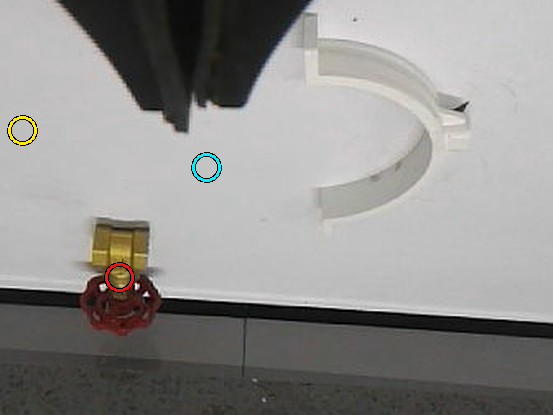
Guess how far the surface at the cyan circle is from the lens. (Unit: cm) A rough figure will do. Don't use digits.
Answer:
Forty-four centimetres
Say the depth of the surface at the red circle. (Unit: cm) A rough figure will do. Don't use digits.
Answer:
Forty-nine centimetres
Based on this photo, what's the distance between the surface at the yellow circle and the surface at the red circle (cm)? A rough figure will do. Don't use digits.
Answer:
Twelve centimetres
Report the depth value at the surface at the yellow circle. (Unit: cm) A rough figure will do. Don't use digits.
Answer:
Forty-one centimetres
